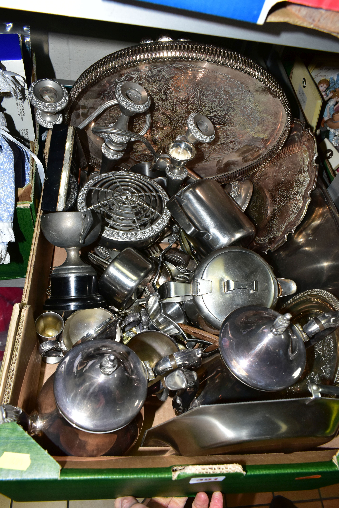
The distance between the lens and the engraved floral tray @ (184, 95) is 65.6 cm.
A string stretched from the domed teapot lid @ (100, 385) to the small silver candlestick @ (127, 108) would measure 38.6 cm.
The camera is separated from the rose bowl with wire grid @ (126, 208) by 70.1 cm.
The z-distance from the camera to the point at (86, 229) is 61.4 cm.
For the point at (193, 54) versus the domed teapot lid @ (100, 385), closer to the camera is the domed teapot lid @ (100, 385).
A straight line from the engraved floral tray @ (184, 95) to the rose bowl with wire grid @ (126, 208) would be 20.6 cm long.
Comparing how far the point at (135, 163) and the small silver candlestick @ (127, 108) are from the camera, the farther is the point at (135, 163).
